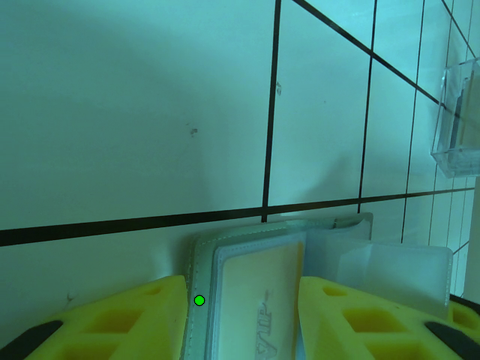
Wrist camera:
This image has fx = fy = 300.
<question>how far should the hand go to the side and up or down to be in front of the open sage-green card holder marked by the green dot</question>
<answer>1.6 cm left and 1.2 cm down</answer>
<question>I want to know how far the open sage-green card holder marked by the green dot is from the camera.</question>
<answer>about 10.5 cm</answer>
